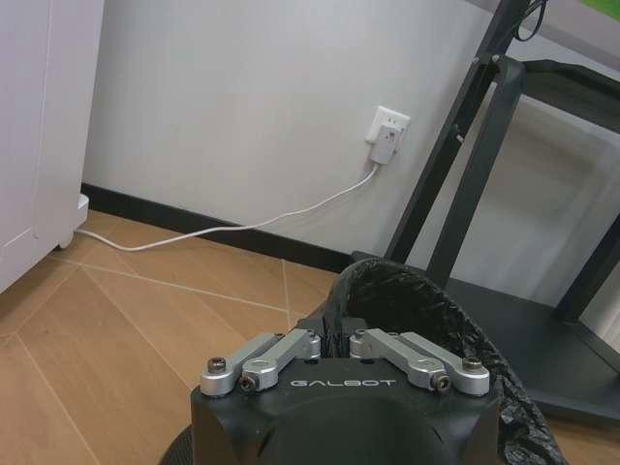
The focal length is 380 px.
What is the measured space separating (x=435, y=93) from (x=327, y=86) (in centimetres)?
25.0

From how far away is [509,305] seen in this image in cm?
100.2

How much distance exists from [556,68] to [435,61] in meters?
0.300

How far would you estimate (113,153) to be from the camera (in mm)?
852

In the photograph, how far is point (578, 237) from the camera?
1081mm

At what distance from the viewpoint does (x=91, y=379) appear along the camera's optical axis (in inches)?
19.35

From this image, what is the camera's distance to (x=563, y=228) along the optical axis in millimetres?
1063

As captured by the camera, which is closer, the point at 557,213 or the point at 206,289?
the point at 206,289

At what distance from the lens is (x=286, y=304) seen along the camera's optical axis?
31.99 inches

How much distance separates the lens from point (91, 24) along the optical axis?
1.746 feet

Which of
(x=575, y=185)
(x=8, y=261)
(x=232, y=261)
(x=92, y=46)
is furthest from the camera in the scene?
(x=575, y=185)

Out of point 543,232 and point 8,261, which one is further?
point 543,232

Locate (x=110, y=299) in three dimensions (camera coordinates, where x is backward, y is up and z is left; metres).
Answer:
(-0.639, -0.102, 0.339)

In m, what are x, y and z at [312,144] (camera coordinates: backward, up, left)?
(-0.891, 0.220, 0.000)

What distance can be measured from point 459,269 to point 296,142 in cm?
58.2

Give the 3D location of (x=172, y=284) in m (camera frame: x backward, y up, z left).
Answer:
(-0.739, -0.088, 0.270)

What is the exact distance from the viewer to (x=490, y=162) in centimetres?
66.8

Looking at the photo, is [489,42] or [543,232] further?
[543,232]

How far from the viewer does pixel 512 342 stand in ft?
2.671

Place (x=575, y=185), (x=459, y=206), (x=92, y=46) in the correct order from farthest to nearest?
(x=575, y=185)
(x=459, y=206)
(x=92, y=46)

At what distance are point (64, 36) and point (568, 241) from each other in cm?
123.4

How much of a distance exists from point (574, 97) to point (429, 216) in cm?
40.4

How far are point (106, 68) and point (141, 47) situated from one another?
0.285ft
